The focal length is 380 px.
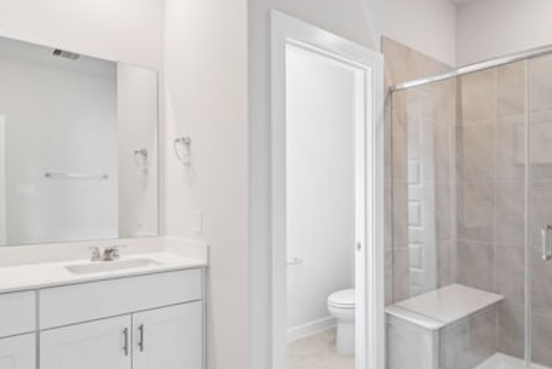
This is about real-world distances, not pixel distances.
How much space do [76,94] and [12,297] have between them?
1.22 meters

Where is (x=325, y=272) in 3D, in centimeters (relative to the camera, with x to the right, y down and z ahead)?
(46, 84, 354)

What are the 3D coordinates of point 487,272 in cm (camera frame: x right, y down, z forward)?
(143, 61, 257)

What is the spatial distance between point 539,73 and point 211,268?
7.31ft

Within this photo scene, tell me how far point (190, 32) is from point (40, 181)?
1188 mm

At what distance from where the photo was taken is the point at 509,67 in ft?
7.64

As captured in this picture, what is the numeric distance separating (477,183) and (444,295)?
0.80m

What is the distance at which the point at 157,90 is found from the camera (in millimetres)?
2452

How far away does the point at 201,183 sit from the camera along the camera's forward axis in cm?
205

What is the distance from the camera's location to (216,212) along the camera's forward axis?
194 centimetres

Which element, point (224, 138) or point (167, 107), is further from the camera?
point (167, 107)

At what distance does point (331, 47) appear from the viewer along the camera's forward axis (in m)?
2.07

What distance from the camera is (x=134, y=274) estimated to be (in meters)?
1.79

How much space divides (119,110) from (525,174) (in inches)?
99.5

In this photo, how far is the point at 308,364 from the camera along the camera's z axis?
2766 millimetres

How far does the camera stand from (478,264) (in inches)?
102

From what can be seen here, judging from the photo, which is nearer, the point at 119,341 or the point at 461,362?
the point at 119,341

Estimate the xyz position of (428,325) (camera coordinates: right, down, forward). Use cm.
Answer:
(89, 83, 220)

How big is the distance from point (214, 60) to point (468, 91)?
68.3 inches

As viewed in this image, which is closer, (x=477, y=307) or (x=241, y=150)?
(x=241, y=150)

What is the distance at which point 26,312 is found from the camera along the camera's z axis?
1.50 m
